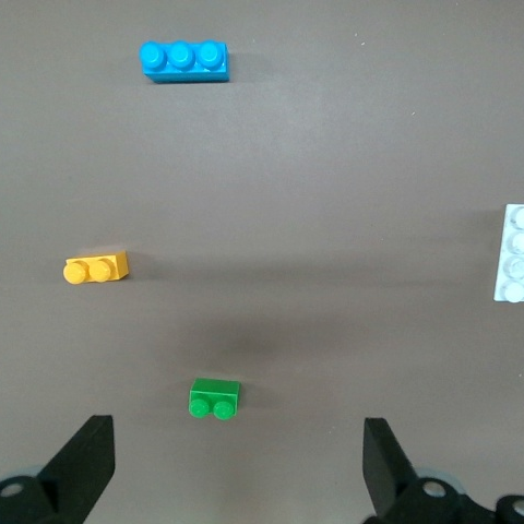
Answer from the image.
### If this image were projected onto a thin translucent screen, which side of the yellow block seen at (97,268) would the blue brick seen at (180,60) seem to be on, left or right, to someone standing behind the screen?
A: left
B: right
A

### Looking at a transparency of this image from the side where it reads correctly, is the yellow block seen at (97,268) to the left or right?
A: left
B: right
A

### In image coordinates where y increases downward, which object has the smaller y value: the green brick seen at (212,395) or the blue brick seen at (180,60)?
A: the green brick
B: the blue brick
B

